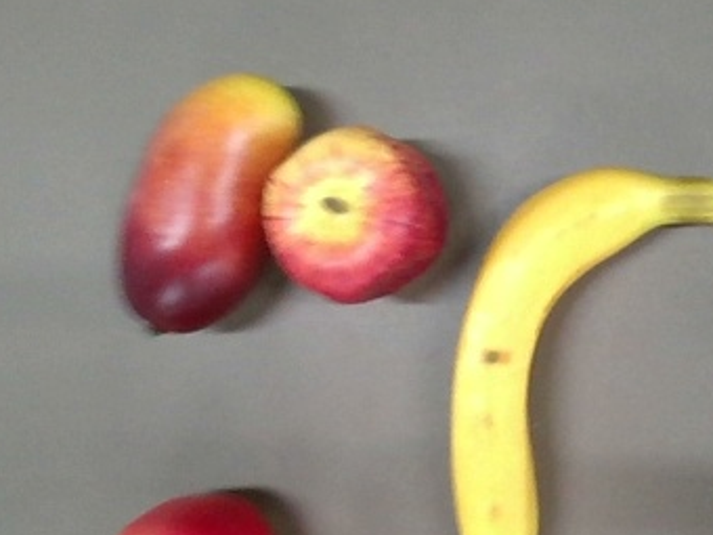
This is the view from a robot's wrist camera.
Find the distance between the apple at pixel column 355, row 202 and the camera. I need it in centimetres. 30.9 centimetres.
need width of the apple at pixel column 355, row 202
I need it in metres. 0.072 metres.
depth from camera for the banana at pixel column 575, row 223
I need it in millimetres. 316 millimetres.
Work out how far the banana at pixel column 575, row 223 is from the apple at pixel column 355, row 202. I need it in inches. 3.4 inches.
